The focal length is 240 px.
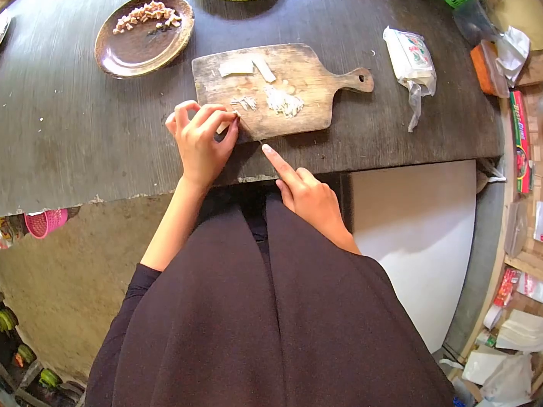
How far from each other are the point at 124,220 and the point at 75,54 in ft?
4.02

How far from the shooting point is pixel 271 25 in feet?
1.14

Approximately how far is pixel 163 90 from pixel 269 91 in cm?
17.9

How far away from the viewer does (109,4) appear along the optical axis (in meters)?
0.28

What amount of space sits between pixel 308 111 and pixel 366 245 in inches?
14.18

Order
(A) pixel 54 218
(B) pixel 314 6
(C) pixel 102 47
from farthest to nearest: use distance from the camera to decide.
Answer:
1. (A) pixel 54 218
2. (B) pixel 314 6
3. (C) pixel 102 47

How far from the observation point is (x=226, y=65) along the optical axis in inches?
13.09

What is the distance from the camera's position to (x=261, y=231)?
278 mm

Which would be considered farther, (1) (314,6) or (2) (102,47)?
(1) (314,6)

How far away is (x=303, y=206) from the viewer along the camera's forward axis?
12.16 inches

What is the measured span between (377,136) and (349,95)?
0.09 m

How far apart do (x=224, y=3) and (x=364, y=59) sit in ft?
0.95

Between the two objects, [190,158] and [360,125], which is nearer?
[190,158]

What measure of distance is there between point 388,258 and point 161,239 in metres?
0.52

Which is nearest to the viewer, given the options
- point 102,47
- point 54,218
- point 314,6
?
point 102,47

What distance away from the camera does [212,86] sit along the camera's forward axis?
13.24 inches

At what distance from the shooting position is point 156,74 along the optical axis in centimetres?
33.0

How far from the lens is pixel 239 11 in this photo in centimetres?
32.9

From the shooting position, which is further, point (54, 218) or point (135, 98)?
point (54, 218)

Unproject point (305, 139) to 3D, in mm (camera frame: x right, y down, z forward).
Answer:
(59, -107, 387)

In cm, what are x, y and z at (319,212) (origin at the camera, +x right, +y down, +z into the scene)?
(6.3, 1.1, 30.8)

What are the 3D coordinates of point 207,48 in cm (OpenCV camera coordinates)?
(-10.3, -26.7, 33.5)

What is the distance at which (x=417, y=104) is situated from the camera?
1.276 feet
